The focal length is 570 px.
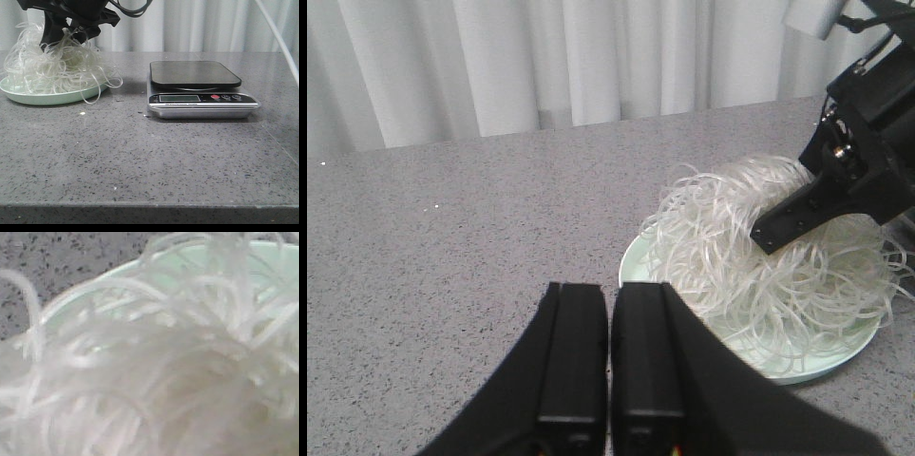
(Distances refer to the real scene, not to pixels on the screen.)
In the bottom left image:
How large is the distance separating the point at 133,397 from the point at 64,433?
1.5 cm

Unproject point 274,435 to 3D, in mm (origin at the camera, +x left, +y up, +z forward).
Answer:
(-23, -17, 105)

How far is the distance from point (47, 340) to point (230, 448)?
4.8 centimetres

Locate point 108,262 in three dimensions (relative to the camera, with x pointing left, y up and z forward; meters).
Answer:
(0.017, 0.033, 0.236)

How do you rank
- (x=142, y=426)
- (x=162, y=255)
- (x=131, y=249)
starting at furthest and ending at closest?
(x=131, y=249), (x=162, y=255), (x=142, y=426)

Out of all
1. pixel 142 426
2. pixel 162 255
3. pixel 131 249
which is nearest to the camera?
pixel 142 426

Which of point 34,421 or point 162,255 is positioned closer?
point 34,421

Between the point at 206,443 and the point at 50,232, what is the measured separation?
170 millimetres

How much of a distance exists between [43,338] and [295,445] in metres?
0.060

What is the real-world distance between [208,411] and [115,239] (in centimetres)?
15.0

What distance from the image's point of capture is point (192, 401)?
103 mm

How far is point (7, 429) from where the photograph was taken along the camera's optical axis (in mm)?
126

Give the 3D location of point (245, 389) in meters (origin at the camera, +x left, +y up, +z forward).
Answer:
(-0.018, -0.009, 0.108)

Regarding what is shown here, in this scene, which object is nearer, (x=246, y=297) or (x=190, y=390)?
(x=190, y=390)

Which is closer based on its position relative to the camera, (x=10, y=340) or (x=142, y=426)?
(x=142, y=426)

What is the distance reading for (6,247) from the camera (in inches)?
9.73

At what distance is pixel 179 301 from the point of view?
12.8 cm

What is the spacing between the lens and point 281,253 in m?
0.201

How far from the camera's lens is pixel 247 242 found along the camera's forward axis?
0.667 feet

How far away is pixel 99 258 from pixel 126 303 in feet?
0.359

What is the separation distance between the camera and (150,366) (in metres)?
0.109

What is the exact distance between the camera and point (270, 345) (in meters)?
0.128

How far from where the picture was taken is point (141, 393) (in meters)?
0.105
